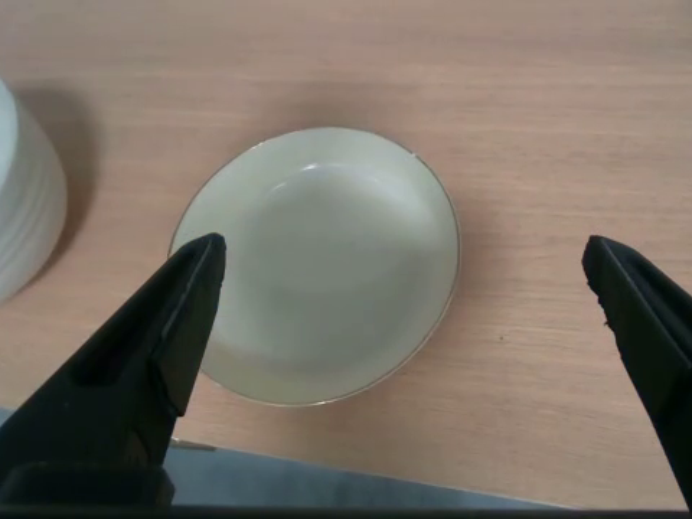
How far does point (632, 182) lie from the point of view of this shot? It's about 252 mm away.
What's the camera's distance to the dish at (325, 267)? Looks like 269 mm.
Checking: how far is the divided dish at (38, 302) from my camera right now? I can't see the divided dish here.
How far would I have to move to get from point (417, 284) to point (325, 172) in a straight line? Looks like 91 mm.
